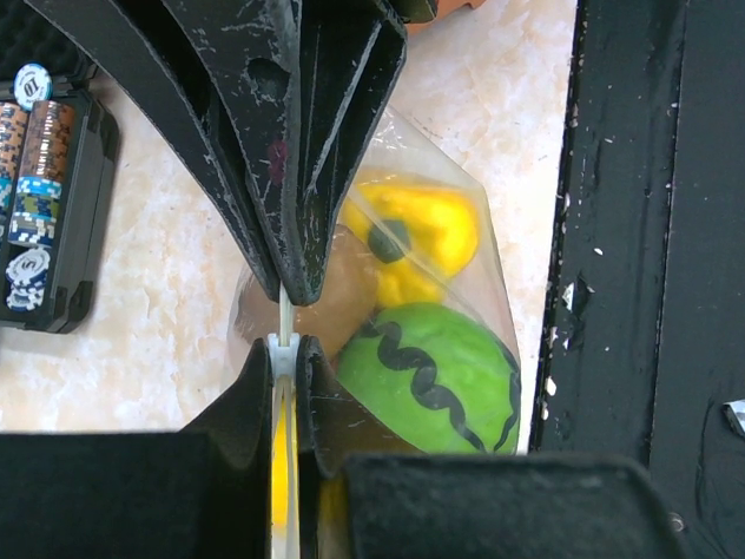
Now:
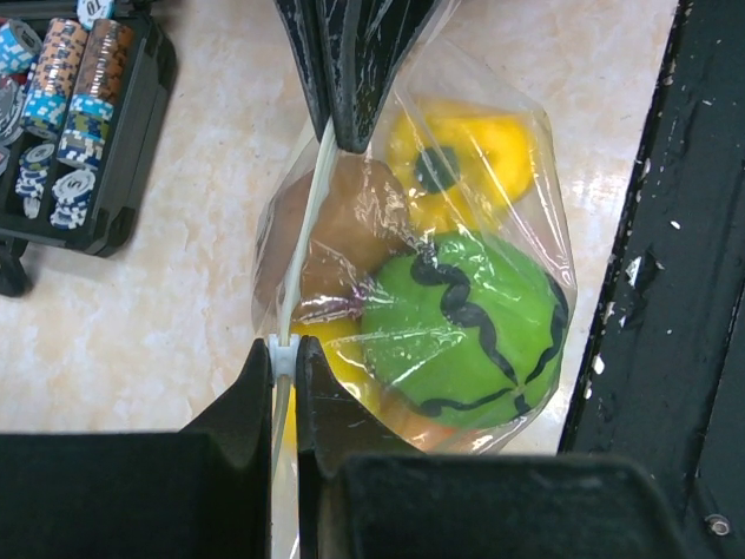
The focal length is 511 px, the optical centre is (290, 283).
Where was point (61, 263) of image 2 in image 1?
[21, 342]
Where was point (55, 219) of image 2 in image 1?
[12, 302]
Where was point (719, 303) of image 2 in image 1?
[645, 318]
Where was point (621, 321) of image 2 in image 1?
[565, 343]
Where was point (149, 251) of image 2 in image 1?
[111, 322]
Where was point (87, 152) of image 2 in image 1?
[39, 233]
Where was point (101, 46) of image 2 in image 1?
[44, 127]
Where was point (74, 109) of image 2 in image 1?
[22, 191]
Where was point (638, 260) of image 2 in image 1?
[571, 286]
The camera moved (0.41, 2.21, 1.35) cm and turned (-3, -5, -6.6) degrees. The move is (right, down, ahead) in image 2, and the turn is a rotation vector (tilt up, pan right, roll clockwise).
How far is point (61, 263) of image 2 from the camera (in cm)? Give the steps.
Same point in image 1: (21, 342)
Lens distortion: small
With the camera's turn undone = (21, 342) rotated by (3, 5, 6.6) degrees = (73, 286)
Disparity in y = 286 - 263 = 23 px
Pixels from centre = 286 - 283 = 3 px
Depth = (focal length × move down - pixels from centre × move ahead) / disparity = (511 × 2.21 - 3 × 1.35) / 23 = (1129.31 - 4.05) / 23 = 1125.26 / 23 = 48.9 cm
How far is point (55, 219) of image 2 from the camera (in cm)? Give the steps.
Same point in image 1: (12, 302)
Lens distortion: small
With the camera's turn undone = (12, 302) rotated by (3, 5, 6.6) degrees = (68, 247)
Disparity in y = 247 - 219 = 28 px
Pixels from centre = 247 - 283 = -36 px
Depth = (focal length × move down - pixels from centre × move ahead) / disparity = (511 × 2.21 - (-36) × 1.35) / 28 = (1129.31 - (-48.6)) / 28 = 1177.91 / 28 = 42.1 cm
